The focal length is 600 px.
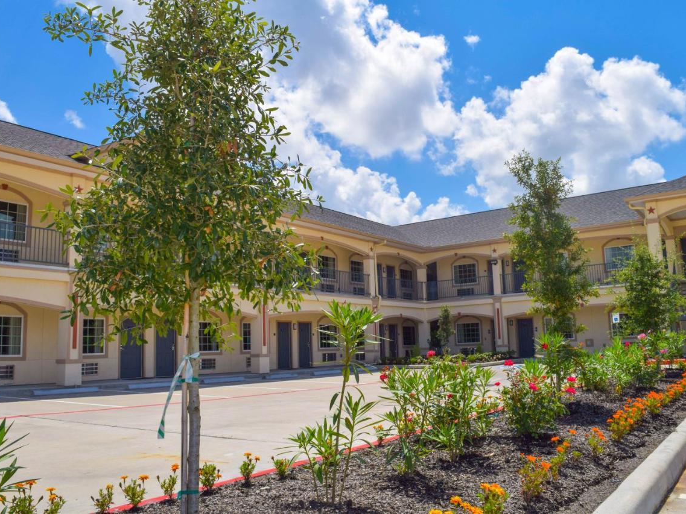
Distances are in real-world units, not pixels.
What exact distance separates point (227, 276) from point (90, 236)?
0.94m

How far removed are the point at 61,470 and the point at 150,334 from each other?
50.6 feet

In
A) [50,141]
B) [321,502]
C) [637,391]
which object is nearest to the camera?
[321,502]

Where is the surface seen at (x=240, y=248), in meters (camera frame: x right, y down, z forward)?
(-0.73, -0.06, 4.28)

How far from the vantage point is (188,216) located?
13.6 ft

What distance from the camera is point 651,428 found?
26.5 feet

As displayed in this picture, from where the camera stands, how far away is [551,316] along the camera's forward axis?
42.5 feet

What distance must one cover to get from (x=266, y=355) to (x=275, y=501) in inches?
738

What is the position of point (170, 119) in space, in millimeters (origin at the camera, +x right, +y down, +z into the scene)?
(-1241, -990, 4354)

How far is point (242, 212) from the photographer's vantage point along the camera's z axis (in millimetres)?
4360

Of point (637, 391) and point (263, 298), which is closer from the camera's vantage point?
point (263, 298)

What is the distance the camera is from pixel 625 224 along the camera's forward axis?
91.4 ft

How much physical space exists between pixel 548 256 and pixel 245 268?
9.41 meters

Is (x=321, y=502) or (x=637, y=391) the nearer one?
(x=321, y=502)

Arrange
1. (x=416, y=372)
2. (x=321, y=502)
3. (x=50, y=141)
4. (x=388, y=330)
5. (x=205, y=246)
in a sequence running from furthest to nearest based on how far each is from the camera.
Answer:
(x=388, y=330), (x=50, y=141), (x=416, y=372), (x=321, y=502), (x=205, y=246)

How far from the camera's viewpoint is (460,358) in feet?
23.6

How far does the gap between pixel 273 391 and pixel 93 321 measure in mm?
7494

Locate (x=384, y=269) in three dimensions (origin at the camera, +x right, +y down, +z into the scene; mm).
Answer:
(2299, 676, 33514)

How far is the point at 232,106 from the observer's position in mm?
4444

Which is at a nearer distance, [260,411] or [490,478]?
[490,478]

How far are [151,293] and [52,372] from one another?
1765cm

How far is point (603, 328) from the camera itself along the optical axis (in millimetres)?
29241

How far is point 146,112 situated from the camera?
449 centimetres
